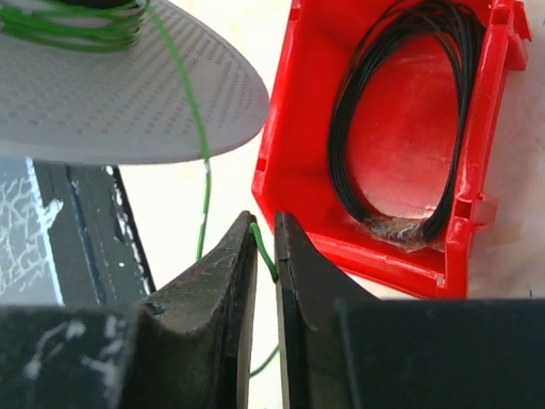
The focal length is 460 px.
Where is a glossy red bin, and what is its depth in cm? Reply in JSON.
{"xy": [406, 118], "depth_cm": 30.0}
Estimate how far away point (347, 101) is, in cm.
31.5
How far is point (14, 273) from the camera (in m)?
0.523
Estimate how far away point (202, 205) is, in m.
0.383
